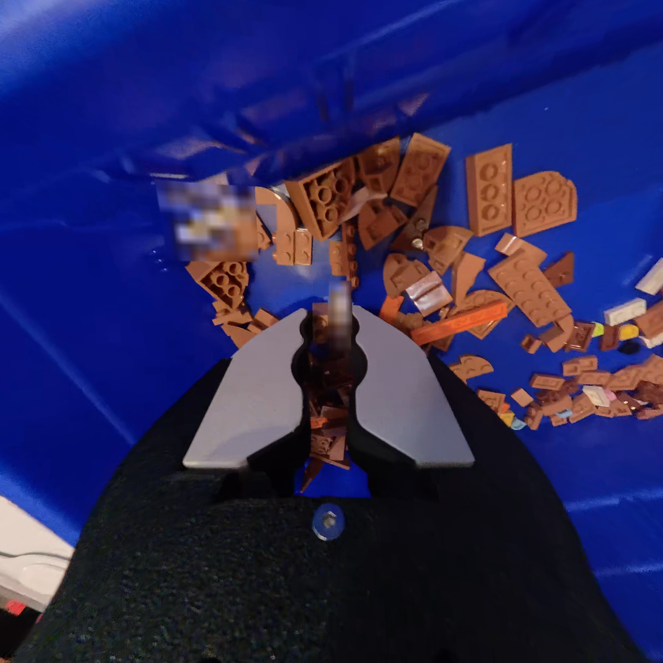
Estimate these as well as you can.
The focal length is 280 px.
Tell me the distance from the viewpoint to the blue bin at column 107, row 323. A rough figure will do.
~4 inches
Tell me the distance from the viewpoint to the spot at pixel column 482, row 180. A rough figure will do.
~5 inches
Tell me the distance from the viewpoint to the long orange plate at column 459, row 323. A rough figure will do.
~5 inches
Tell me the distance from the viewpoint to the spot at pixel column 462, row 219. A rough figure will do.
~5 inches
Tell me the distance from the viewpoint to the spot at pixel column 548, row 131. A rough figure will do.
~4 inches
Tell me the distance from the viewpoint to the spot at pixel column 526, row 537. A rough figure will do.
~2 inches
